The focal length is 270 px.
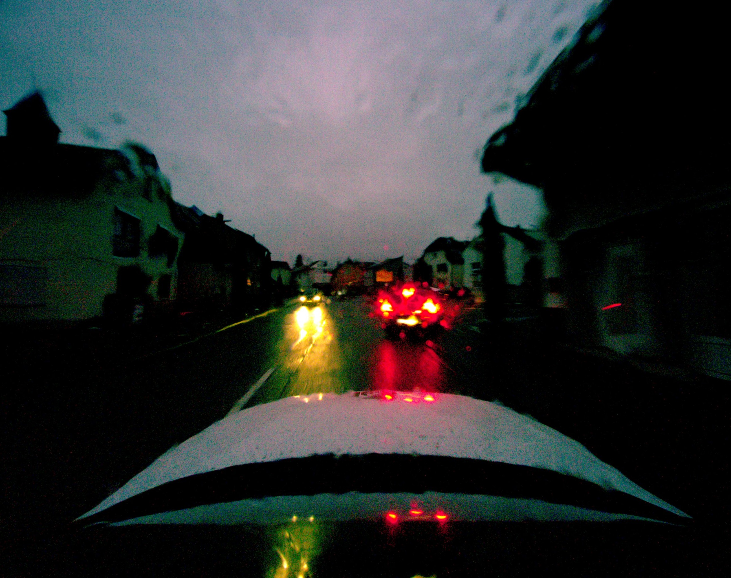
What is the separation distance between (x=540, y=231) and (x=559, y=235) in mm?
620

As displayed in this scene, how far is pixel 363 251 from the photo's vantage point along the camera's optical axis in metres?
32.0

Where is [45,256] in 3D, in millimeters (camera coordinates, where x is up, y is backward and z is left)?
(1174, -10559, 12540)

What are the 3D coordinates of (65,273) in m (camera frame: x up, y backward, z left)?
(0.54, -10.75, 12.01)

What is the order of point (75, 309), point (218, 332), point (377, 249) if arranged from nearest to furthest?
point (218, 332) < point (75, 309) < point (377, 249)

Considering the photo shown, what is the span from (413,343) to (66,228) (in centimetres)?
1408

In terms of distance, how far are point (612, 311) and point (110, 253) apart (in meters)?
17.5

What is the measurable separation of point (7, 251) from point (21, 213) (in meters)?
1.50

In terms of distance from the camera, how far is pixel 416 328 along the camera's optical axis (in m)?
8.32

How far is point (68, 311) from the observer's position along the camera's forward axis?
35.3 ft

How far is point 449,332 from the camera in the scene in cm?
881

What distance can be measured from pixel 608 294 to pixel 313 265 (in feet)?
252

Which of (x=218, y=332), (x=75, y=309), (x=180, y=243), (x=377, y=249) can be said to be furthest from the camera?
(x=377, y=249)

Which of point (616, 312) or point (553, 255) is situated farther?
point (553, 255)

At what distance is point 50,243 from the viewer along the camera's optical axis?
419 inches

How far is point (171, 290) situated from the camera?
1747 centimetres

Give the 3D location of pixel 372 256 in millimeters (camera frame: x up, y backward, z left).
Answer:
(3586, -32225, -164)

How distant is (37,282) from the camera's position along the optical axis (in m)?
10.5

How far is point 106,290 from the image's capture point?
11879mm

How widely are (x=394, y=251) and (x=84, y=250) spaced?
25.6 meters

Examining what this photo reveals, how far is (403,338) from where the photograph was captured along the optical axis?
8.26 meters

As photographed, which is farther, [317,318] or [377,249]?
[377,249]

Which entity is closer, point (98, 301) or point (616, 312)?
point (616, 312)
